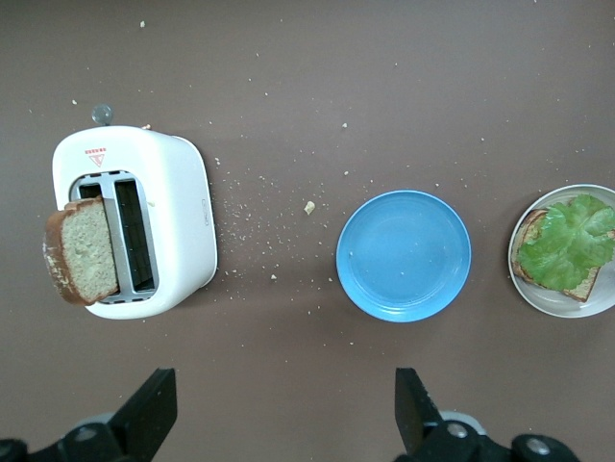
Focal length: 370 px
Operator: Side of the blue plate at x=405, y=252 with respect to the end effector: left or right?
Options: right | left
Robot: right
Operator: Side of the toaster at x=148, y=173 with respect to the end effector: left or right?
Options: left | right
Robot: left
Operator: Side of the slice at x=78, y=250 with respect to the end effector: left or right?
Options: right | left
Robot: left
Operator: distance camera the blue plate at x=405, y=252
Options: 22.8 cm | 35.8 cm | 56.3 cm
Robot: 56.3 cm
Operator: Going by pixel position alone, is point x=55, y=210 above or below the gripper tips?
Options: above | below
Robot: above
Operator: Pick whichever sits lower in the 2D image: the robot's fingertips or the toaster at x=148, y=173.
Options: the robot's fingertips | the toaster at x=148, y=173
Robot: the robot's fingertips
